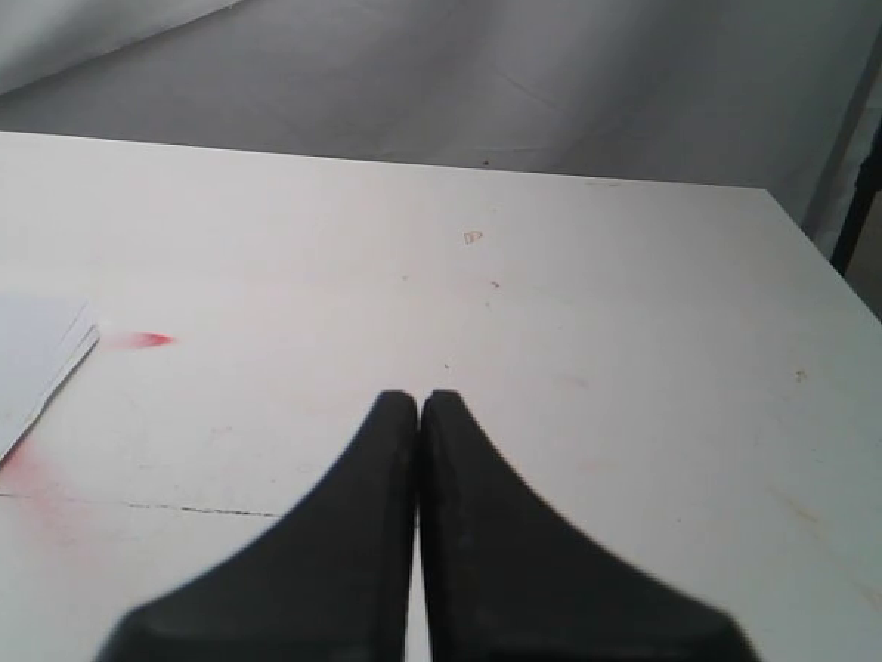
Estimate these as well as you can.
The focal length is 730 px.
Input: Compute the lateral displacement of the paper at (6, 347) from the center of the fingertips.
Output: 8.8 in left
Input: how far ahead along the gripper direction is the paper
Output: 10.8 in
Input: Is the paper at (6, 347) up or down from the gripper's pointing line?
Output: down
